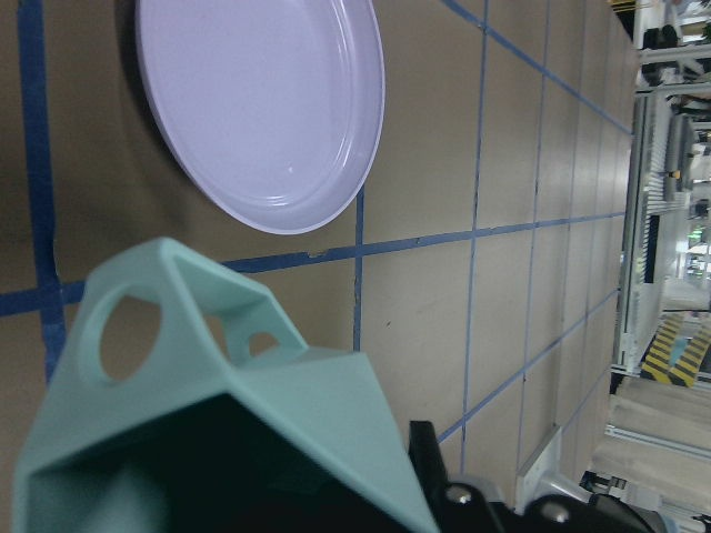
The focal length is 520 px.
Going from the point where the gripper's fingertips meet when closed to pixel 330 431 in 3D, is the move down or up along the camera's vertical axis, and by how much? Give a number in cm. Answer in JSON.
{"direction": "up", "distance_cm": 2.2}

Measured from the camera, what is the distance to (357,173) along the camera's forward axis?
379 millimetres

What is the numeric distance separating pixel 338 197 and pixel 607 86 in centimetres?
107.3

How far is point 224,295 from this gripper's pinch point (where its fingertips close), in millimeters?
74

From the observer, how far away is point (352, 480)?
0.338 ft

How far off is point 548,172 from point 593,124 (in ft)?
1.14

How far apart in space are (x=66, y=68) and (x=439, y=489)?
0.755 ft

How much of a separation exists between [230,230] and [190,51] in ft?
0.33

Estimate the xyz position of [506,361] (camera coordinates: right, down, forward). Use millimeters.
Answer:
(226, 143, 791)

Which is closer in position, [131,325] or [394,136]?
[131,325]

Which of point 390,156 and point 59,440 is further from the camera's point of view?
point 390,156

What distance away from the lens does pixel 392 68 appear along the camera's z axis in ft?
1.45

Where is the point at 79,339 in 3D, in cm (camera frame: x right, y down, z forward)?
(-6.6, 1.7, 12.1)

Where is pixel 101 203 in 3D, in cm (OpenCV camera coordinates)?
(-12.3, -3.1, 24.7)

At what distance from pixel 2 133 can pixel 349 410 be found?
0.614 feet

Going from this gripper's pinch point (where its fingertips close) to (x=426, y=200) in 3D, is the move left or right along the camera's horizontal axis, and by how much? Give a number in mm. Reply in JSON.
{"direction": "right", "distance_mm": 56}

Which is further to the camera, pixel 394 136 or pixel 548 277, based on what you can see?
pixel 548 277

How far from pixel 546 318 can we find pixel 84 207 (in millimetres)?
876

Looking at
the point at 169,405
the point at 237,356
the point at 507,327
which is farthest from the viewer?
the point at 507,327

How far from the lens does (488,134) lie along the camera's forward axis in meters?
0.64

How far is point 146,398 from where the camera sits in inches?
3.87

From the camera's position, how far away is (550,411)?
107.1cm

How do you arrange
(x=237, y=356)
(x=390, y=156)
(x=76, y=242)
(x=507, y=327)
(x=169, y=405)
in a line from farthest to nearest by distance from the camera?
(x=507, y=327) > (x=390, y=156) > (x=76, y=242) > (x=237, y=356) > (x=169, y=405)

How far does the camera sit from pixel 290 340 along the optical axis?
220 millimetres

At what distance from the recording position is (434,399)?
59.2cm

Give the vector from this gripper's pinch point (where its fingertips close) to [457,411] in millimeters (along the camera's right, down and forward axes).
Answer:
(112, 123, 490)

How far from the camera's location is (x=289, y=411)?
10.6 centimetres
